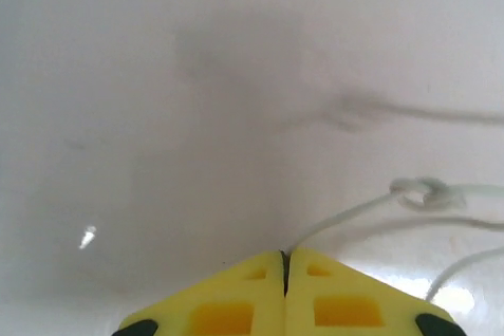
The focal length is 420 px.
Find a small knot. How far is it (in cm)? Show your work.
Pixel: (439, 197)
Edges: (399, 194), (462, 194)
Size in the image = 462 − 399 = 63 px
Real size ≈ 1.6 cm
Distance = focal length × real size ÷ size in the image = 420 × 1.6 ÷ 63 = 10.7 cm
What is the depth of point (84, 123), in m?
0.094
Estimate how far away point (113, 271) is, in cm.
10.0
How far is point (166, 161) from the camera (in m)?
0.097
